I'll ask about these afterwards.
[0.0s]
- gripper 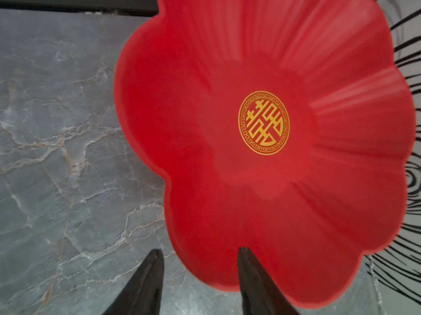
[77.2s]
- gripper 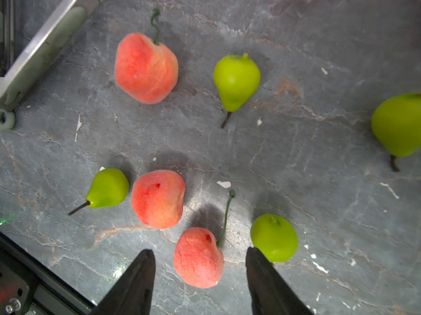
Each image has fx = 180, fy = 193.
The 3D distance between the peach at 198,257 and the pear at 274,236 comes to 5.4cm.
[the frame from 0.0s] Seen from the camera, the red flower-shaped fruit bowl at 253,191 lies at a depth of 15.6cm.
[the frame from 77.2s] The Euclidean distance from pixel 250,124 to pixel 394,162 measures 10.0cm.
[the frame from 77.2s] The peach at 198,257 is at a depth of 12.4cm.
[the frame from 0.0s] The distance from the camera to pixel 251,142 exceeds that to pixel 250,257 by 7.7cm.
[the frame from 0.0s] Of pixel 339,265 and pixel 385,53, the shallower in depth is pixel 339,265.
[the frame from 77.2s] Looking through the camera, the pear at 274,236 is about 12.3cm away.
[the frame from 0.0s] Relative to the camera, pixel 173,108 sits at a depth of 11.9cm.
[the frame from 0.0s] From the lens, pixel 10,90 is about 11.1cm away.
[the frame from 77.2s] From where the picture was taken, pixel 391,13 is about 12.0cm away.
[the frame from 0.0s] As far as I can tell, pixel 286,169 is 17.6cm from the camera.
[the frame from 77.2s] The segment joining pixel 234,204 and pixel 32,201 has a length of 21.7cm.
